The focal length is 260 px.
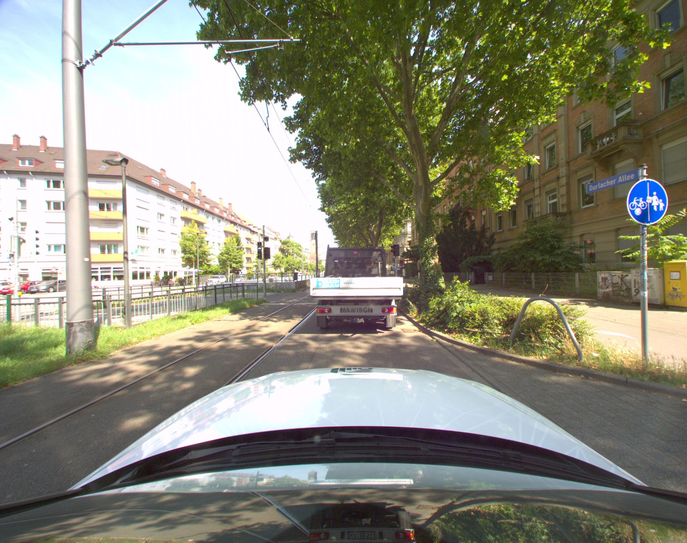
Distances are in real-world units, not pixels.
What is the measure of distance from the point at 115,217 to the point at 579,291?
48.5 metres

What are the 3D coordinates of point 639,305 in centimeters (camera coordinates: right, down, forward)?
(887, 108, 783)

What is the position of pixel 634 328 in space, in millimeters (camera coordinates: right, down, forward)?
(6430, 1294, 5775)

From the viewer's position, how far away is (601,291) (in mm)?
9190

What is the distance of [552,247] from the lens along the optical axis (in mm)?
12679

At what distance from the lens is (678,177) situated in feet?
39.7

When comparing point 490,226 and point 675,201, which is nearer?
point 675,201

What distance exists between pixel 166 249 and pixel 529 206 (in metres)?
51.1

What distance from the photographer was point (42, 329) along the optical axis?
656 centimetres

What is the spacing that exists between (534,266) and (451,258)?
35.9 ft

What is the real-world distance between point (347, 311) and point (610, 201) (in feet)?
60.1

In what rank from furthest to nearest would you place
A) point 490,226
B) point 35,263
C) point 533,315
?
point 35,263 → point 490,226 → point 533,315

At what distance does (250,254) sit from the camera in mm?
77144

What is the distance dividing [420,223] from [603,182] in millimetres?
6970

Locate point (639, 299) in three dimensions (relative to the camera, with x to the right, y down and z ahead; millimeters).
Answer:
(8815, 886, 7789)

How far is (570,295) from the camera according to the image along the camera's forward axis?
10.8m

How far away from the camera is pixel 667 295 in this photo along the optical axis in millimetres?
7162

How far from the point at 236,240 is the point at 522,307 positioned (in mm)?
60483

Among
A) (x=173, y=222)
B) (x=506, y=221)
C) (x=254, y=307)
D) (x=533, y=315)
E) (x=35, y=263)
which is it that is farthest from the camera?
(x=173, y=222)

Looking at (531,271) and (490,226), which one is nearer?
(531,271)

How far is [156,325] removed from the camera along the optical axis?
6995 mm

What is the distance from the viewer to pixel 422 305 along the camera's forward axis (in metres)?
8.53

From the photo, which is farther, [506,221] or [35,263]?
[35,263]
